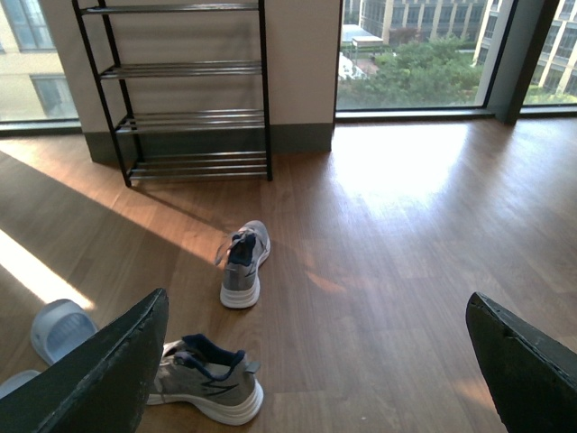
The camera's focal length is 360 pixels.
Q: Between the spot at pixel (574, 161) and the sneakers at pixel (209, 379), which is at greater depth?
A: the spot at pixel (574, 161)
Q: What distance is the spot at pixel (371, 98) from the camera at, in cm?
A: roughly 172.5 centimeters
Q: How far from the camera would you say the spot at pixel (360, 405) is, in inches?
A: roughly 23.7 inches
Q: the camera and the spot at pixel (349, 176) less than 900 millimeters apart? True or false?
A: false
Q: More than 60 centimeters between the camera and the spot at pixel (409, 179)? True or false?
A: true
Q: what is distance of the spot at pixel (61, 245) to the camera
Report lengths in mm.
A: roughly 951 millimeters
